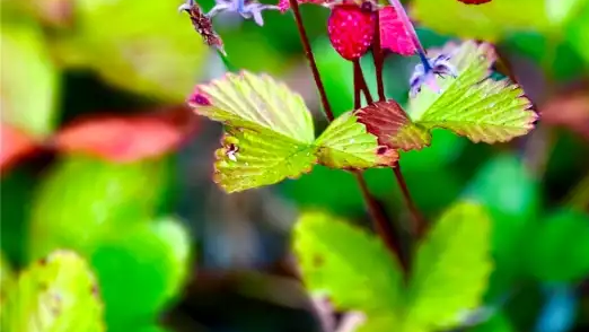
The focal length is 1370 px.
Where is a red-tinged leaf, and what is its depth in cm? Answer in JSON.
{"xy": [126, 136], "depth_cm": 29.6}
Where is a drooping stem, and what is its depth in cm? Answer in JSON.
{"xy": [299, 18], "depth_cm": 22.1}
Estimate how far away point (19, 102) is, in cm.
29.9
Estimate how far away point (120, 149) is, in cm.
29.3
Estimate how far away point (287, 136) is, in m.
0.225
